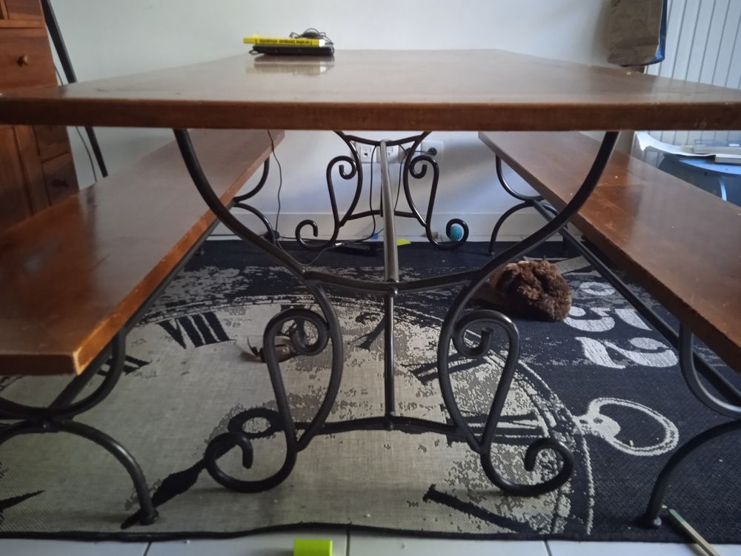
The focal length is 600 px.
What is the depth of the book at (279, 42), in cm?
190.7
